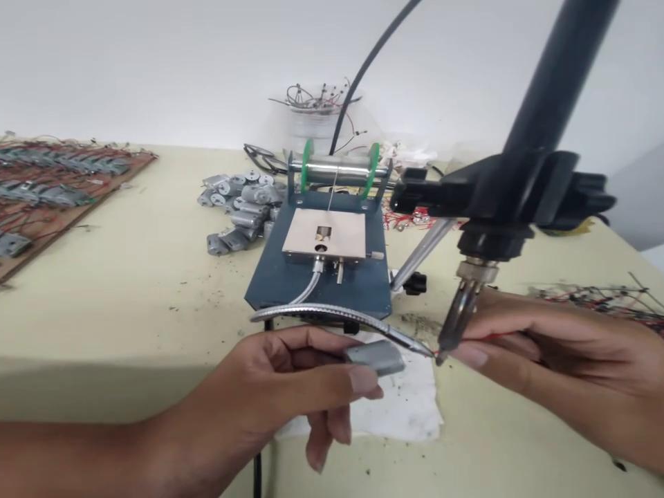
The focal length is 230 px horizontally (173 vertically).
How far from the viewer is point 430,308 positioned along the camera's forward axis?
0.822 ft

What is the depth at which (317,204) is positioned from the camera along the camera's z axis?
0.245 m

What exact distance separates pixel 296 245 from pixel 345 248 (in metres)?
0.037

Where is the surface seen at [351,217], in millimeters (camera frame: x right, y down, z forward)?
(16, -37, 201)

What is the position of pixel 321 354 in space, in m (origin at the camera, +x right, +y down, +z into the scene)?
(-0.009, 0.102, 0.166)

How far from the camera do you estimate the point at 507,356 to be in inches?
4.86

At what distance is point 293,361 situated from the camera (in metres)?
0.164

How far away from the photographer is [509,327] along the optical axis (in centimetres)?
13.0

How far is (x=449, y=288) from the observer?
0.272 meters

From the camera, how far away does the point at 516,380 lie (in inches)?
4.64

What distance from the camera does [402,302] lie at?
25.1cm

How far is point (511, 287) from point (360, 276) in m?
0.201

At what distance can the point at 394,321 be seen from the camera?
238 millimetres

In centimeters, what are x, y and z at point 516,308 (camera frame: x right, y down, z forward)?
(9.8, 4.3, 13.3)
